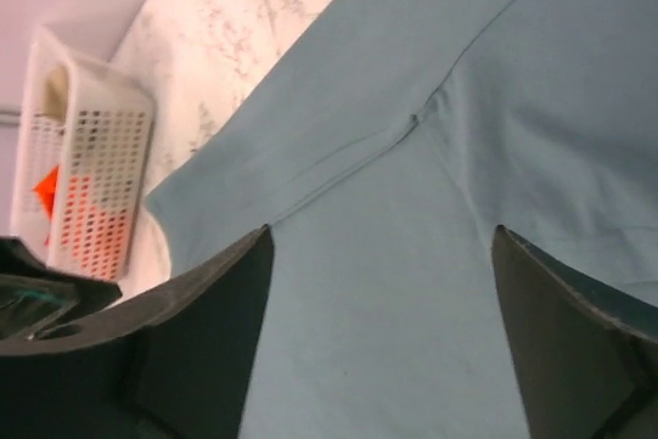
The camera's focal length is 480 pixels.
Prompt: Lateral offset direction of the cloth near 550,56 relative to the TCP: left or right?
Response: Right.

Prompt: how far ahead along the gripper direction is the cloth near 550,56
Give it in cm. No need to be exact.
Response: Around 12cm.

